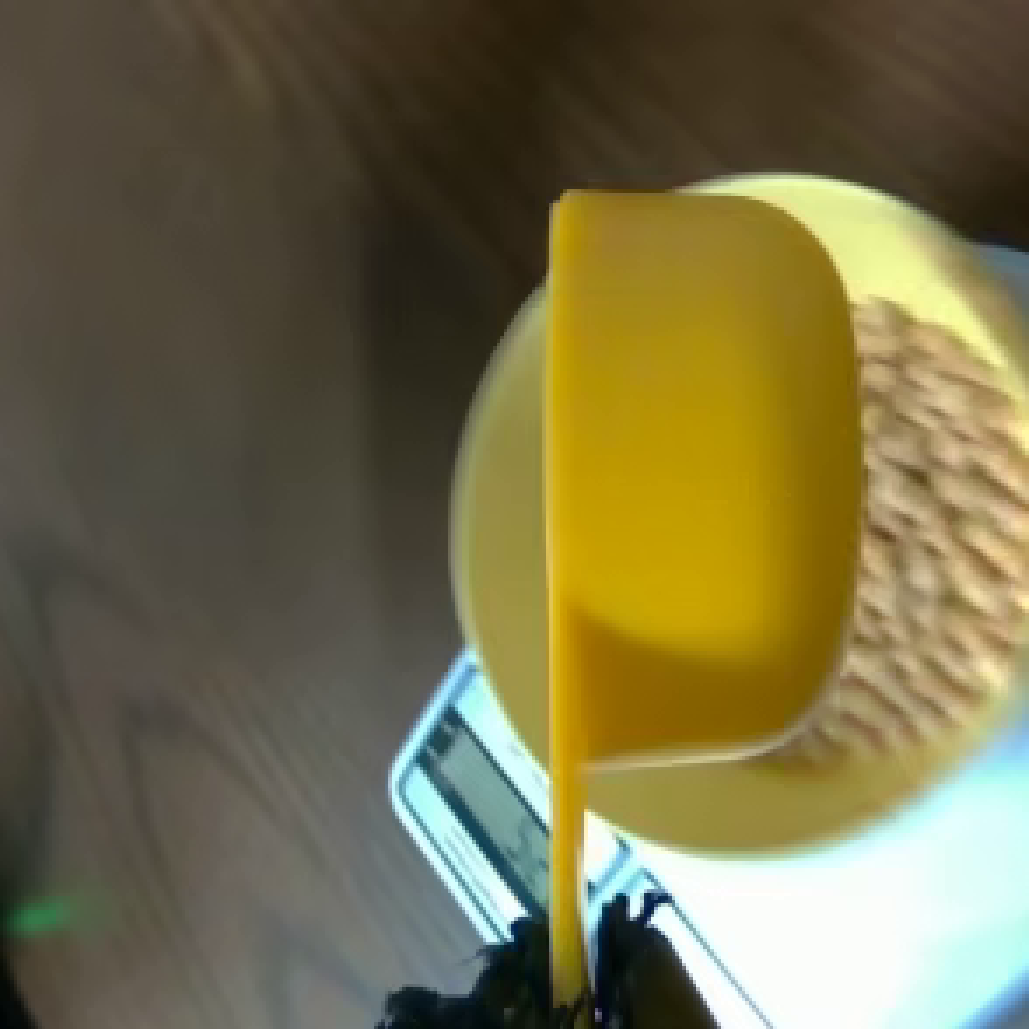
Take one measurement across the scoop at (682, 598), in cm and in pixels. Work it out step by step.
Physical span ≈ 2.9 cm
Edge pixels: (551, 598), (852, 598)
Apparent span = 852 - 551 = 301 px
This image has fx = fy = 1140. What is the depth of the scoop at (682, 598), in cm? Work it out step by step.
Depth = focal length · physical span / apparent span = 1140 · 2.9 / 301 = 11.0 cm
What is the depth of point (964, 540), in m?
0.209
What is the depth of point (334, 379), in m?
0.370
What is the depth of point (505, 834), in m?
0.309
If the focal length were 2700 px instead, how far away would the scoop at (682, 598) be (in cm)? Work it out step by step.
Depth = focal length · physical span / apparent span = 2700 · 2.9 / 301 = 26.0 cm
